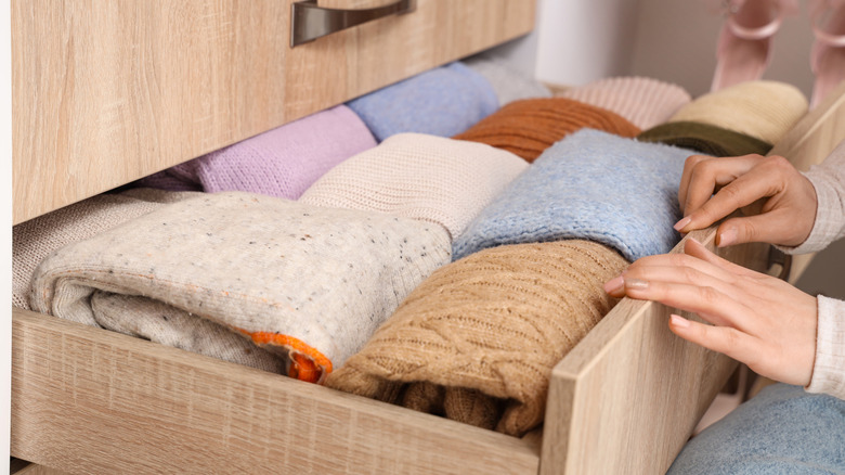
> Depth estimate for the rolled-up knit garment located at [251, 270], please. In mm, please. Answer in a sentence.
In camera coordinates, the rolled-up knit garment located at [251, 270] has a depth of 891 mm.
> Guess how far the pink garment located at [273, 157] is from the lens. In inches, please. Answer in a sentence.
Looking through the camera, the pink garment located at [273, 157] is about 45.5 in away.
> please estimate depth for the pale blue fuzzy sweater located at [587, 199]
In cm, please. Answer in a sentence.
The pale blue fuzzy sweater located at [587, 199] has a depth from the camera of 101.7 cm.
